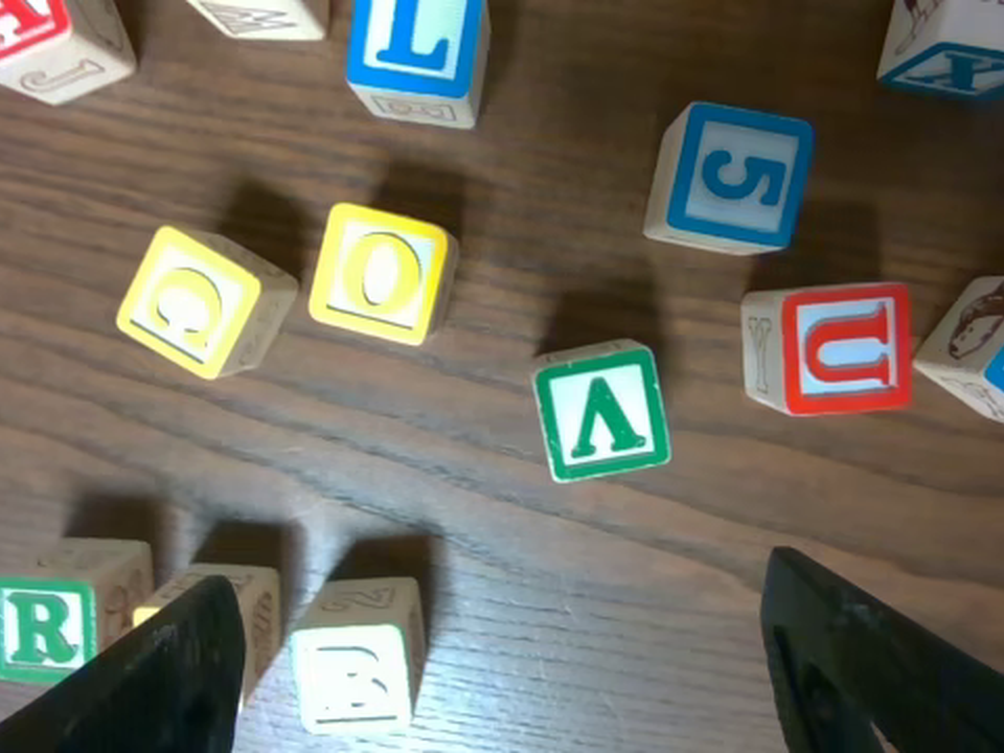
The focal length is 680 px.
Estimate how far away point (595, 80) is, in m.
0.19
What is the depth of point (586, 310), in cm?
19.3
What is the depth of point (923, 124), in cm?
18.2
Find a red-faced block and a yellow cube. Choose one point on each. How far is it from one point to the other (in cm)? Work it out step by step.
Red-faced block: at (827, 333), depth ~ 16.1 cm
Yellow cube: at (208, 300), depth ~ 16.8 cm
Difference in the image plane ~ 15.0 cm
Depth difference = 16.8 - 16.1 = 0.7 cm
Total distance = sqrt(difference in the image plane**2 + depth difference**2) = sqrt(15.0**2 + 0.7**2) = 15.0 cm
